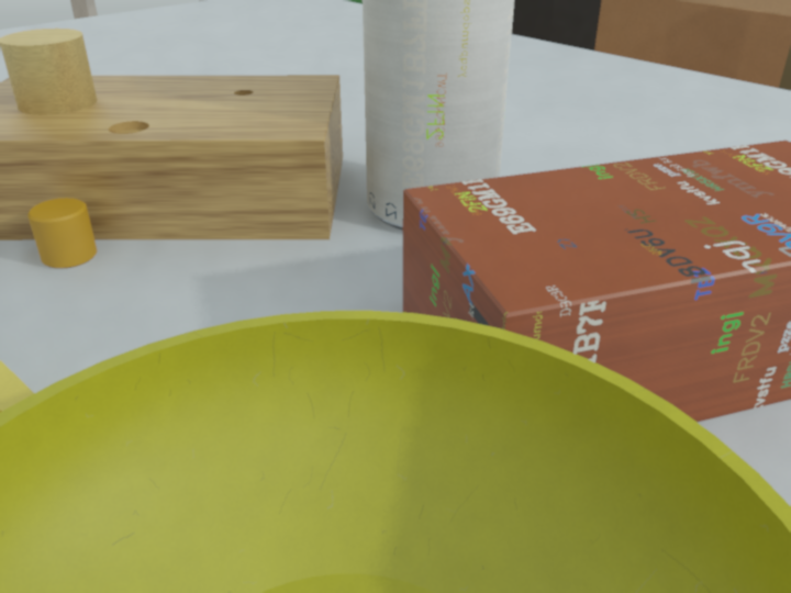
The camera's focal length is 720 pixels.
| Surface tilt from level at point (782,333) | 90° |
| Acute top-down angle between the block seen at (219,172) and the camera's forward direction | 90° |
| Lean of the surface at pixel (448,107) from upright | 0° |
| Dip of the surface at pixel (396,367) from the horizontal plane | 75° |
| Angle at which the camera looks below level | 32° |
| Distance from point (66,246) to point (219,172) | 0.072 metres |
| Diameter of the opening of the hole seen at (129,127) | 0.018 metres |
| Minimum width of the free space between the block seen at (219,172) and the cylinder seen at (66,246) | 0.005 metres |
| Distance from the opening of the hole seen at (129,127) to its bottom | 0.004 metres |
